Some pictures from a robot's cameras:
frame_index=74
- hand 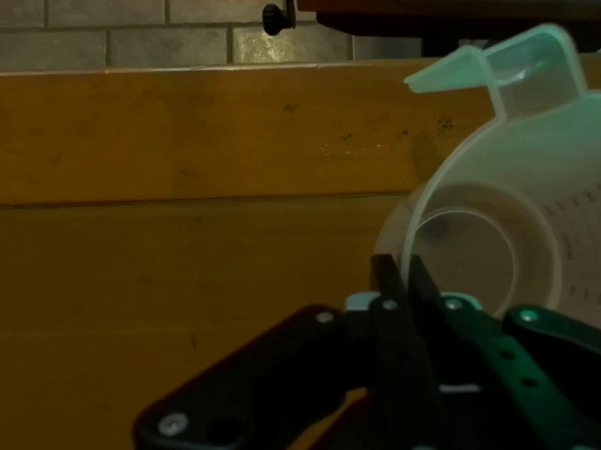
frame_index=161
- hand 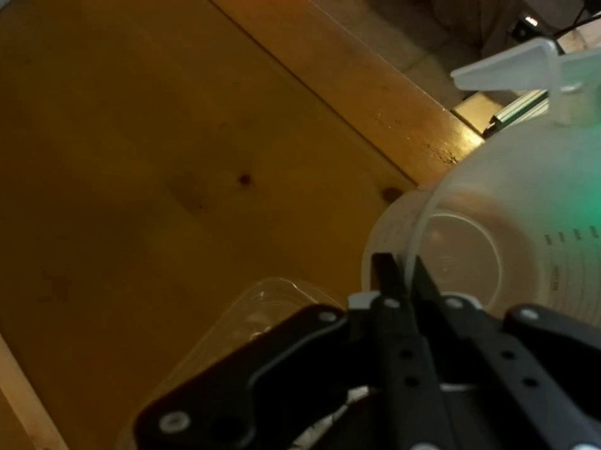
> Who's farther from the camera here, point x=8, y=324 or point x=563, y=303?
I think point x=8, y=324.
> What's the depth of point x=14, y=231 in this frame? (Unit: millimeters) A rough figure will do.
About 372 mm from the camera.
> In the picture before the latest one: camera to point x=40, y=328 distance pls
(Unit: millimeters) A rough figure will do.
It's roughly 289 mm from the lens.
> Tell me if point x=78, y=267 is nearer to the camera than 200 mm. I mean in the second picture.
no
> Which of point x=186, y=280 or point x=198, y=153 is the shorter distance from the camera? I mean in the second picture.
Point x=186, y=280 is in front.
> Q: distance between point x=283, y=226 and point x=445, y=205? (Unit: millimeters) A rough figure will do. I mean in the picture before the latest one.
I get 99 mm.
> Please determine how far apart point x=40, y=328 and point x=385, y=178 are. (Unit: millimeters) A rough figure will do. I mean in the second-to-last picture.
Just about 233 mm.
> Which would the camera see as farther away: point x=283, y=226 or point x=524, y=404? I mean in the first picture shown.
Point x=283, y=226 is the more distant one.
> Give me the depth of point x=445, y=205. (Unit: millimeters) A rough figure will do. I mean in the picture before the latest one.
The camera is 272 mm from point x=445, y=205.
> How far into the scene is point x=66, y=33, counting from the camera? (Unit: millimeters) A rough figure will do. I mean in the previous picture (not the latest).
Around 1257 mm.
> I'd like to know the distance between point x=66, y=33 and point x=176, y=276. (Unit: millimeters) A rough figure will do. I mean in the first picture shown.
approx 1240 mm
